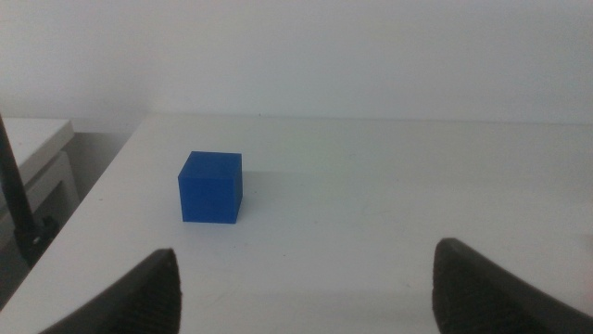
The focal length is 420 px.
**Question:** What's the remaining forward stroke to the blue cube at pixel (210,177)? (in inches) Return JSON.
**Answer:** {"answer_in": 10.0}

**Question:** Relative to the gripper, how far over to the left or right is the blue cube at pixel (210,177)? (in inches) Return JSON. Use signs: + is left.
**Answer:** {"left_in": 3.2}

